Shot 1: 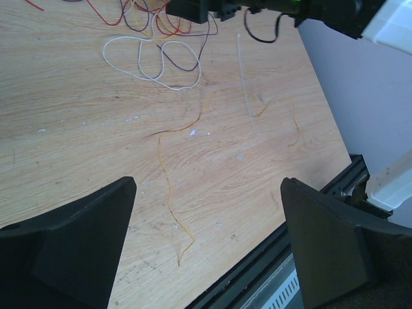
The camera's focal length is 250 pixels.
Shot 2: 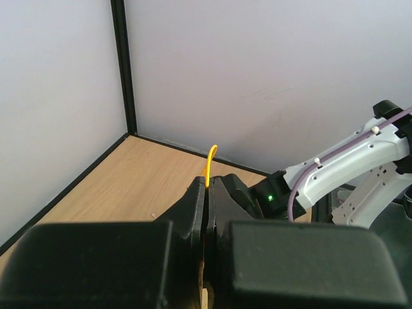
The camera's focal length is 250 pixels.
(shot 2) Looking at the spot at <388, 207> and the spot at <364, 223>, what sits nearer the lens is the spot at <364, 223>.
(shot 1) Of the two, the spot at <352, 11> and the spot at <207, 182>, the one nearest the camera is the spot at <352, 11>.
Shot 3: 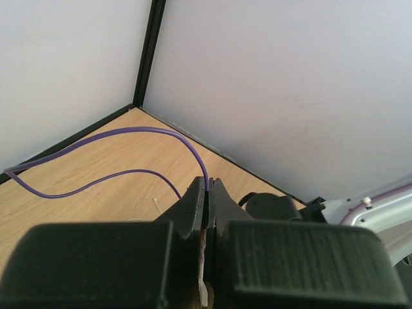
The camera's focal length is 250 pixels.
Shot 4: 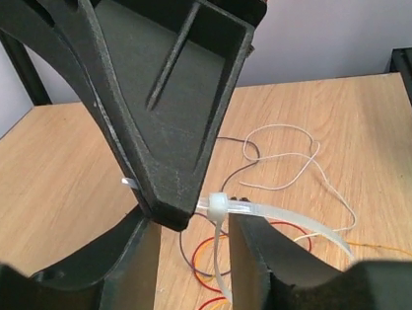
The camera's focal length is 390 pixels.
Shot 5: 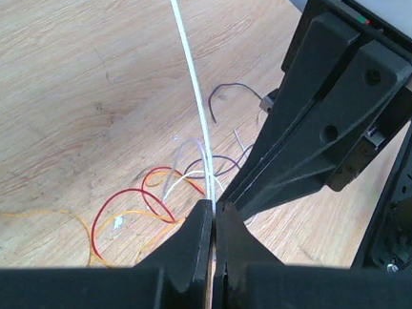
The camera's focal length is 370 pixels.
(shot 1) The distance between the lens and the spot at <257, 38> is 637 mm.
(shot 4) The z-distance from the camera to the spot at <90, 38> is 125 mm.
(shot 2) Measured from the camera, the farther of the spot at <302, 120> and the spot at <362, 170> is the spot at <302, 120>.
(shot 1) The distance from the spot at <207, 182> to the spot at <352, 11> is 318 mm.
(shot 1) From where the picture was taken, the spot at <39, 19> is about 353 mm away.
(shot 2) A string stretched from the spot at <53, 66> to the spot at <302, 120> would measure 711 mm.
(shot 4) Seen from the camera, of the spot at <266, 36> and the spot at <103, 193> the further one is the spot at <266, 36>.
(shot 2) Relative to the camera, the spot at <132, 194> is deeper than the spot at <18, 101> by 201 mm.
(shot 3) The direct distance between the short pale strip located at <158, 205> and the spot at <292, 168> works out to 470 mm.
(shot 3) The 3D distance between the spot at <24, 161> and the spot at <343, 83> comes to 826 mm.
